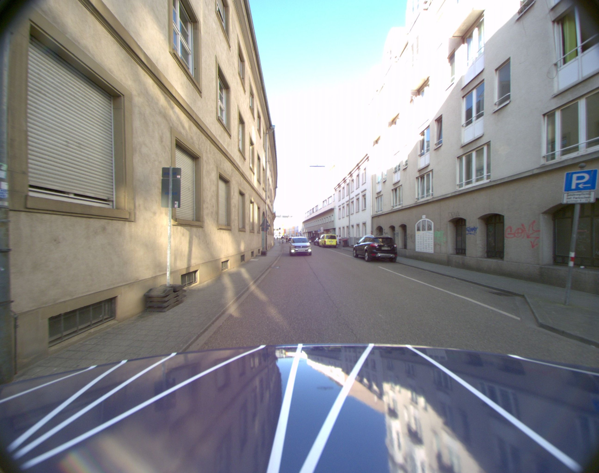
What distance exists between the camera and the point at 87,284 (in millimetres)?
3150

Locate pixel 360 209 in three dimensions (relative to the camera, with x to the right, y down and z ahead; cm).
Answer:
(694, -345, 2448)

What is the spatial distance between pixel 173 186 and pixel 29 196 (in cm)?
215

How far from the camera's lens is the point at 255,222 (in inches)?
627

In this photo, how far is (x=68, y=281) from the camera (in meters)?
2.88

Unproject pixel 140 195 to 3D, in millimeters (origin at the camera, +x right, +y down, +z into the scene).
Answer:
(-3186, -858, 4192)

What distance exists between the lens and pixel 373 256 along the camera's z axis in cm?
1251

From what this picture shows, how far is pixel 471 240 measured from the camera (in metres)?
9.03

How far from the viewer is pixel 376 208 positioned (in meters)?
20.0

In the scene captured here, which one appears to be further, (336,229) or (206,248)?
(336,229)

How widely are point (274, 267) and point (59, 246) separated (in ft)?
31.5

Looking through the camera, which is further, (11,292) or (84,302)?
(84,302)

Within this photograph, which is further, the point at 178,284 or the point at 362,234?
the point at 362,234

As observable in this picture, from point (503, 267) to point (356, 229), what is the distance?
60.9ft

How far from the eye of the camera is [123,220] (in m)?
3.77

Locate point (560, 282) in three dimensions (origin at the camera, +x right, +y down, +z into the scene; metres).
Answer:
(7.17, 1.21, 5.80)

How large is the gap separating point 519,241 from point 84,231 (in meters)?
11.3

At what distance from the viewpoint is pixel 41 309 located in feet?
8.46

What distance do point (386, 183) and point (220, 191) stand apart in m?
13.9

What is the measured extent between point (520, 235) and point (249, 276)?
9813 millimetres

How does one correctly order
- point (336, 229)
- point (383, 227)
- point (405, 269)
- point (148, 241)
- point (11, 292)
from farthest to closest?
point (336, 229), point (383, 227), point (405, 269), point (148, 241), point (11, 292)

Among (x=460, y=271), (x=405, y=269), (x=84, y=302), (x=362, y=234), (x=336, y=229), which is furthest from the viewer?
(x=336, y=229)

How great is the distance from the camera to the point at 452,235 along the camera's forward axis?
10410 mm
